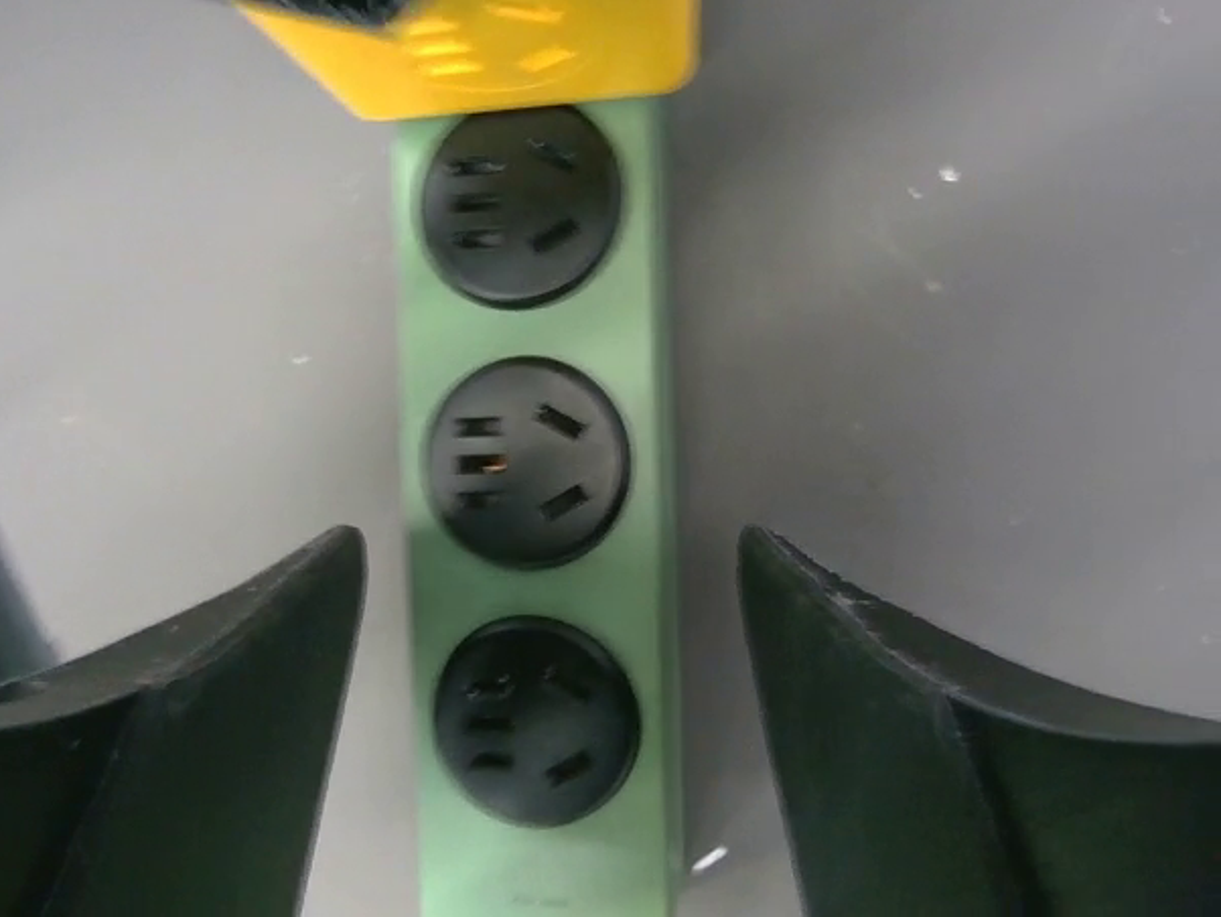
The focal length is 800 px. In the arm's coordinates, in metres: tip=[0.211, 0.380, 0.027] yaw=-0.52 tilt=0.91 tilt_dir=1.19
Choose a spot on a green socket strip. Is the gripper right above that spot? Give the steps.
Green socket strip: at (609, 865)
Where the gripper would land: (551, 544)
Offset right in the image: about 0.012 m
Offset up in the image: about -0.054 m
Image right, in the arm's axes = (cos(yaw), sin(yaw)) = (cos(-0.52), sin(-0.52)) = (0.868, -0.497)
Image up, in the arm's axes = (-sin(yaw), cos(yaw)) = (0.497, 0.868)
Move = offset right * image right + offset up * image up = 0.012 * (0.868, -0.497) + (-0.054) * (0.497, 0.868) = (-0.016, -0.053) m
Target = tip + move = (0.211, 0.380) + (-0.016, -0.053) = (0.195, 0.327) m
Distance to move = sqrt((-0.016)^2 + (-0.053)^2) = 0.055 m
Lined up (within 0.02 m)? 0.055 >= 0.02, so no
